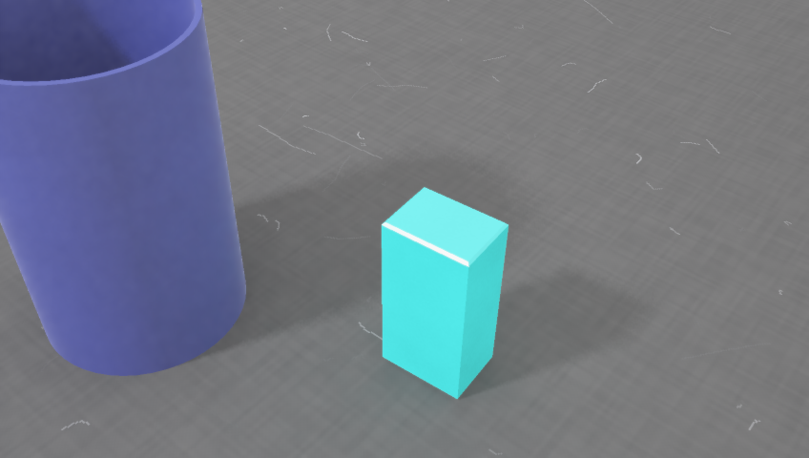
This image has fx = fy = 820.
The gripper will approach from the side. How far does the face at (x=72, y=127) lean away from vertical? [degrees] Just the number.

0

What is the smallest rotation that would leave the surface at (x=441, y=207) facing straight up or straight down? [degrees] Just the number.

0

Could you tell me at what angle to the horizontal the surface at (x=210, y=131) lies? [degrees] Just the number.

90

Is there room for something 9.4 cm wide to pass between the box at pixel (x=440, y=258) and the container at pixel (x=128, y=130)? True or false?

False

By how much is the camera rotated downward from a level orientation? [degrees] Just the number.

41

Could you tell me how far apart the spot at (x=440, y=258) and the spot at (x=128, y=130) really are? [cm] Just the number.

9.4

